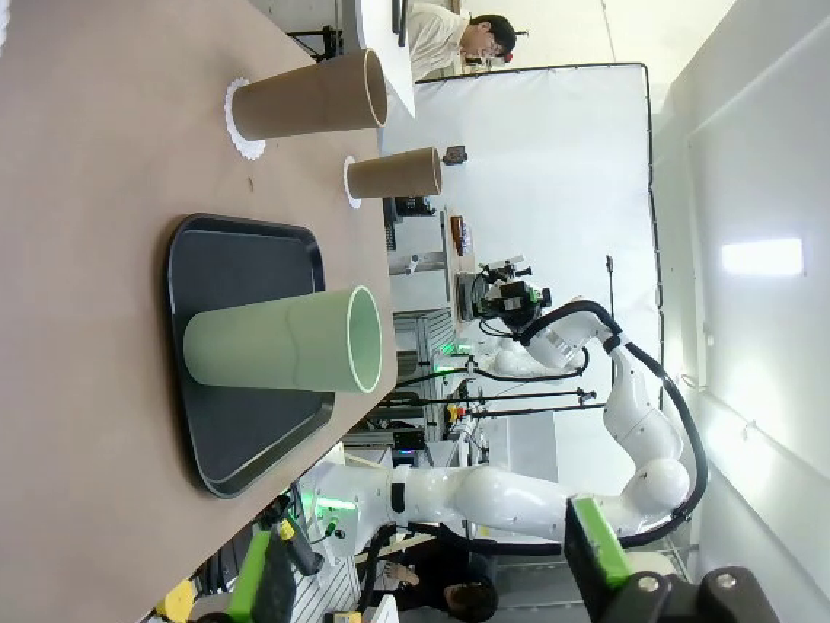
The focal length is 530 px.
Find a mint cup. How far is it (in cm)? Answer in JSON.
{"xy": [281, 341], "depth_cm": 39.3}
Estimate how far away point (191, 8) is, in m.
0.409
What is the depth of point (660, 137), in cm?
360.3
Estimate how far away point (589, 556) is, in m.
0.110
